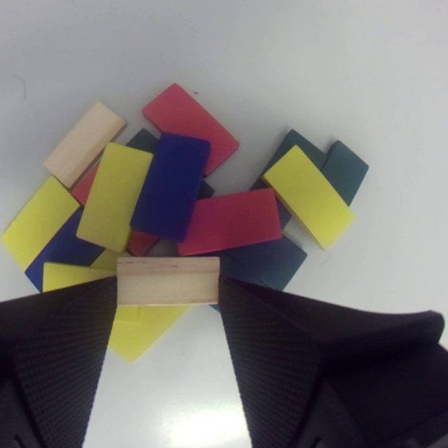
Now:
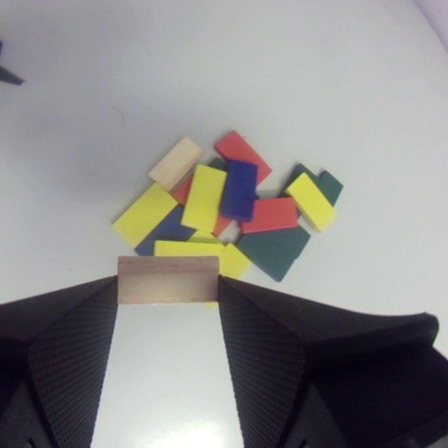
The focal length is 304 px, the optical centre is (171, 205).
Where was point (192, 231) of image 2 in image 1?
[99, 250]
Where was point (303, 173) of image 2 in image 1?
[296, 146]
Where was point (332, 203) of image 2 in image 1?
[348, 197]
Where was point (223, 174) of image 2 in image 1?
[147, 157]
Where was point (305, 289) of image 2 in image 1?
hidden
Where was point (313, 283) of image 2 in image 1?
hidden
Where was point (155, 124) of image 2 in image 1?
[63, 91]
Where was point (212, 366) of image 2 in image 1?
[140, 431]
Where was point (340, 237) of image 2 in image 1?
[360, 252]
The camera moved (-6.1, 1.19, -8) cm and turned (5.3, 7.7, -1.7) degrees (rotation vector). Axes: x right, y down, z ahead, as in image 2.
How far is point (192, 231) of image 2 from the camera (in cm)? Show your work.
Match in image 1: (99, 250)
Lens distortion: small
Corrected for the turn = (99, 250) rotated by (-5.3, -7.7, 1.7) degrees = (50, 279)
Disparity in x = 50 - 192 = -142 px
Pixels from centre = 50 - 171 = -121 px
Depth = (focal length * move right - pixels from centre * move ahead) / disparity = (304 * (-6.1) - (-121) * (-8)) / (-142) = (-1854.4 - 968) / (-142) = -2822.4 / (-142) = 19.9 cm
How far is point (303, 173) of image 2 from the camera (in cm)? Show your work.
Match in image 1: (296, 146)
Lens distortion: too large to triangulate
Estimated depth: about 20.8 cm
